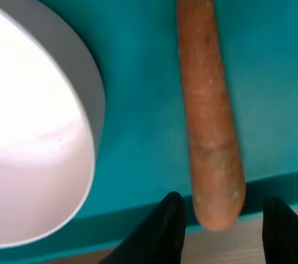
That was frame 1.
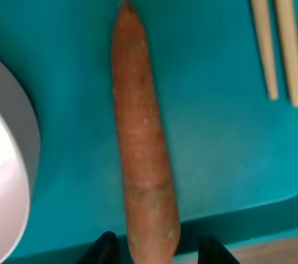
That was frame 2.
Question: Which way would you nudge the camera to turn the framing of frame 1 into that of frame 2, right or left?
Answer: right

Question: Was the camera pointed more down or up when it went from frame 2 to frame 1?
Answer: down

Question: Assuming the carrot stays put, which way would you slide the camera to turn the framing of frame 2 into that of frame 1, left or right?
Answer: left

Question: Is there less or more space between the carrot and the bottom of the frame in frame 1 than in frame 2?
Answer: more

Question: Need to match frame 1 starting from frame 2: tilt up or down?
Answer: down

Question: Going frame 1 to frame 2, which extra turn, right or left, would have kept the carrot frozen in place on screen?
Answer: left

